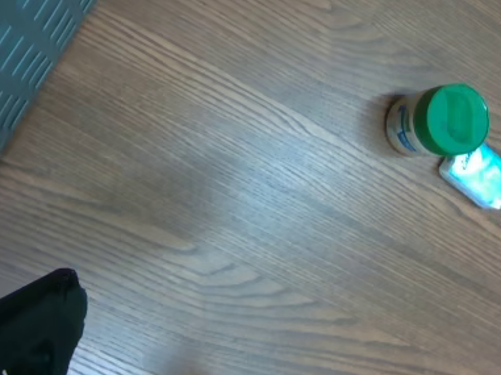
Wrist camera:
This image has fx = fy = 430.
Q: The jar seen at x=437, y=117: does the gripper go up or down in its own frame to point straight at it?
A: Down
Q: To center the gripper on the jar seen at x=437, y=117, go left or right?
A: Right
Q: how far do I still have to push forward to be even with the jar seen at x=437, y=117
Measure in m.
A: About 0.28 meters
